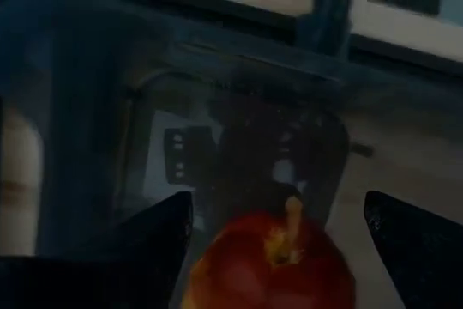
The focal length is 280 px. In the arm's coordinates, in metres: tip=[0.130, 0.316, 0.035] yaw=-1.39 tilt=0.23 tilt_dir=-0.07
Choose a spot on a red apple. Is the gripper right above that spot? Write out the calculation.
Red apple: at (270, 262)
Spot straight below the gripper: (272, 180)
Gap right in the image ≈ -0.007 m
Gap up in the image ≈ -0.015 m
Image right, in the arm's axes = (cos(yaw), sin(yaw)) = (cos(-1.39), sin(-1.39)) = (0.180, -0.984)
Image up, in the arm's axes = (-sin(yaw), cos(yaw)) = (0.984, 0.180)
Move = gap right × image right + gap up × image up = -0.007 × (0.180, -0.984) + (-0.015) × (0.984, 0.180) = (-0.016, 0.004) m
New position = tip + move = (0.130, 0.316) + (-0.016, 0.004) = (0.114, 0.320) m
Length of the move = √((-0.016)² + 0.004²) = 0.016 m
Lined up (within 0.02 m)? 0.016 < 0.02, so yes
